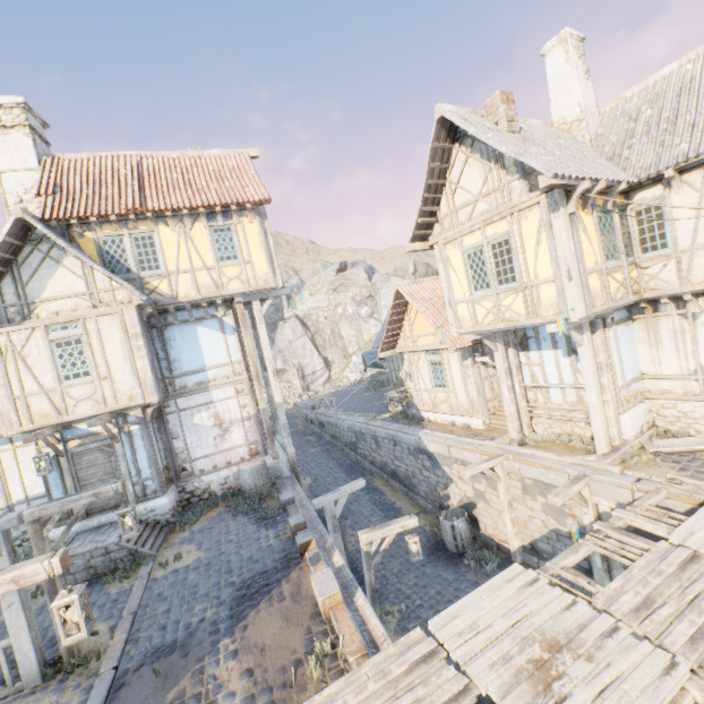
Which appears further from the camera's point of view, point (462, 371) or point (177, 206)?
point (462, 371)

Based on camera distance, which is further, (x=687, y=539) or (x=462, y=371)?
(x=462, y=371)

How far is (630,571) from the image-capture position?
18.4ft

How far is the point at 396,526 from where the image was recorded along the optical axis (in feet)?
29.0

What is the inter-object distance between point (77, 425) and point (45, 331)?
291 cm

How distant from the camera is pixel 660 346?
33.4 ft

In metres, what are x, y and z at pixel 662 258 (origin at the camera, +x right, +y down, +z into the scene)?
(8.00, -2.40, 9.22)

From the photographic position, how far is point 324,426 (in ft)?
75.6

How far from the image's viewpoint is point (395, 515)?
15055 millimetres

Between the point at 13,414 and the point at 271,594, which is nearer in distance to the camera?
the point at 271,594

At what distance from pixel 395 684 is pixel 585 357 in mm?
8423

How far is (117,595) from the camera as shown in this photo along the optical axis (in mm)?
8503

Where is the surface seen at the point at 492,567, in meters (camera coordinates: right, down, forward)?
(4.35, 6.66, 11.21)

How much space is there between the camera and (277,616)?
22.1 ft

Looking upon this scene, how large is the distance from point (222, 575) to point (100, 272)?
8.84m

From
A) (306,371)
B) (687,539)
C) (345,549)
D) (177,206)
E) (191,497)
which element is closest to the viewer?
(687,539)

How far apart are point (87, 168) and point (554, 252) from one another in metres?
15.0

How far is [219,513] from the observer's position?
11.8 m

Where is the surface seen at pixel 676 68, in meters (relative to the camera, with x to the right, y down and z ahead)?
(8.78, -7.67, 9.65)

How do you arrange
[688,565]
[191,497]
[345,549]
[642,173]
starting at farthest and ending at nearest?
[345,549]
[191,497]
[642,173]
[688,565]

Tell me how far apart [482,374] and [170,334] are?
38.4ft

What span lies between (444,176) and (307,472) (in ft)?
50.4

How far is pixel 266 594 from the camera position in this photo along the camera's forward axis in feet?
24.2
